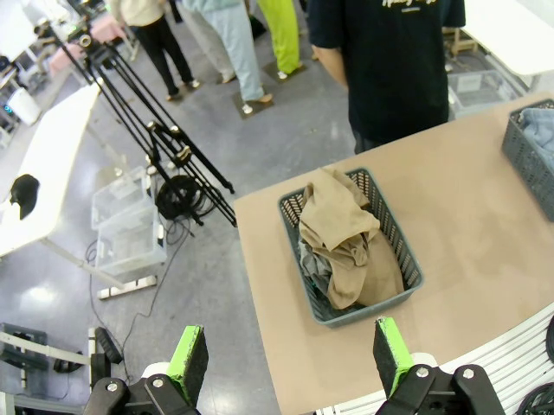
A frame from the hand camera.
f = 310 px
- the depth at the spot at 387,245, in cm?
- 62.7 cm
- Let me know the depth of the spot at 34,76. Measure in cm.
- 315.8 cm
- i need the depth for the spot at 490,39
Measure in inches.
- 36.9 in
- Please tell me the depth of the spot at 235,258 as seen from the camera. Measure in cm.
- 170.5 cm
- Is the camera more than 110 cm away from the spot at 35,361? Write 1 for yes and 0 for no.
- 1
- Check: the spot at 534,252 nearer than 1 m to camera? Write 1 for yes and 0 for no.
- 1
